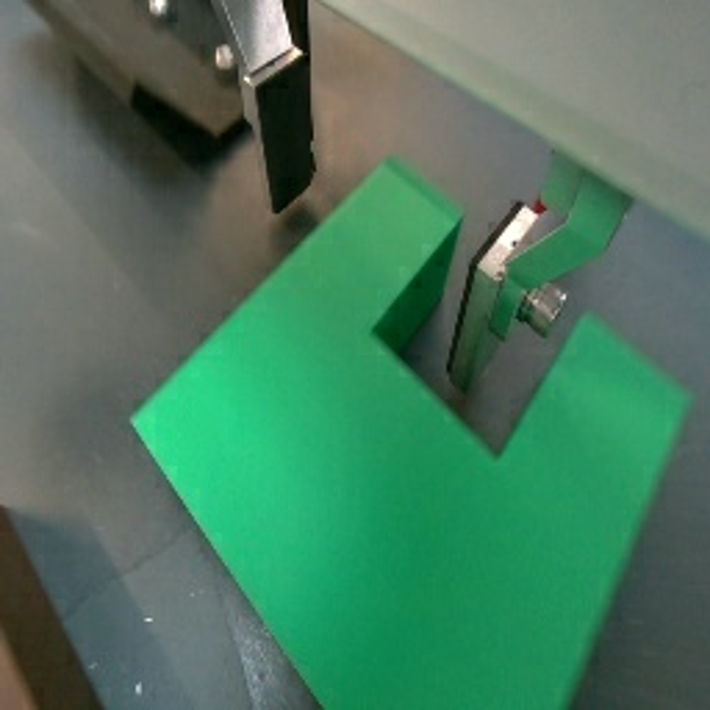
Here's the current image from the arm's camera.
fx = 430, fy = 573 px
How far does the spot at pixel (384, 359) lie from the point of view of this shot?
around 4.4 inches
Can you tell how far the spot at pixel (212, 639) is from the camera?
around 4.4 inches
Give me the range from the camera to the spot at pixel (406, 556).
around 3.7 inches
Can you see whether the spot at pixel (287, 334) or the spot at pixel (619, 270) is farther from the camera?
the spot at pixel (619, 270)
is the spot at pixel (583, 553) further away than 2 inches from cam
yes
Report the depth value at the spot at pixel (425, 644).
around 3.4 inches
Estimate the distance that separates the spot at pixel (287, 334) and the spot at pixel (425, 644).
around 2.5 inches
What is the direct line distance between the spot at pixel (583, 553) and the spot at pixel (212, 639)?
around 3.6 inches
